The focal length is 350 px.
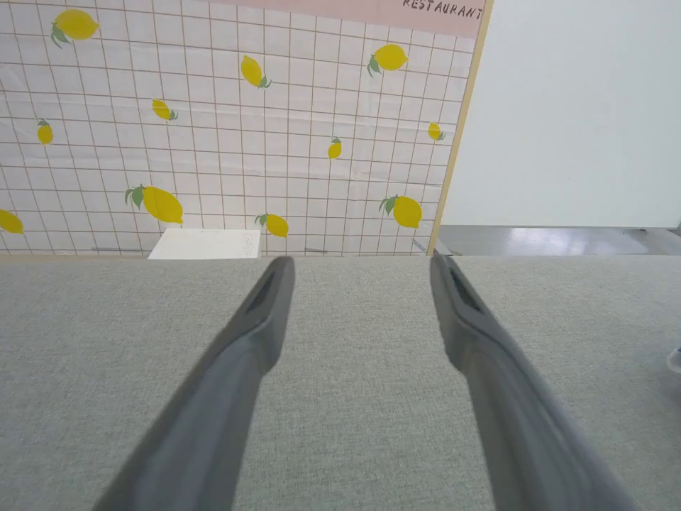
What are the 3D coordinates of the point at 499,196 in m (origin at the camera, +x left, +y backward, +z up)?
(-0.525, -1.129, 0.196)

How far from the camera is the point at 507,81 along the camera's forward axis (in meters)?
0.936

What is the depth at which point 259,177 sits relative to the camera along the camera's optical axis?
31.88 inches

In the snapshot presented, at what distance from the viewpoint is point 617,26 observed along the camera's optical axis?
89.9 cm

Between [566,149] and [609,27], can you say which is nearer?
[609,27]

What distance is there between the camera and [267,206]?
0.849 meters

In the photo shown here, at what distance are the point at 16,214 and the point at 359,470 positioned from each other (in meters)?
0.969

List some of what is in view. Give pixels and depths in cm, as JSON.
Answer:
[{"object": "white panel", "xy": [604, 114], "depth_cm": 103.3}, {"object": "lemon-patterned wall", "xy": [179, 121], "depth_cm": 71.9}]

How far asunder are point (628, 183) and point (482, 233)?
55.9cm

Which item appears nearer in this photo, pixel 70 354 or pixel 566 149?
pixel 70 354

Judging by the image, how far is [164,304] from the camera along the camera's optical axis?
28.9 centimetres

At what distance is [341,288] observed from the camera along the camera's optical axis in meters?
0.330

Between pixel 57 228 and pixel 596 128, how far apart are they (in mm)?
1534

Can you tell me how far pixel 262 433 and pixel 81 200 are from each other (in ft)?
2.704

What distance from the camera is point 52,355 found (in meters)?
0.233

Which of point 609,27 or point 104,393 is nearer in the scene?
point 104,393

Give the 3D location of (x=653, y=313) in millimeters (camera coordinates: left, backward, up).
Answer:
(-311, -331, -58)

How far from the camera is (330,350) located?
0.840 feet
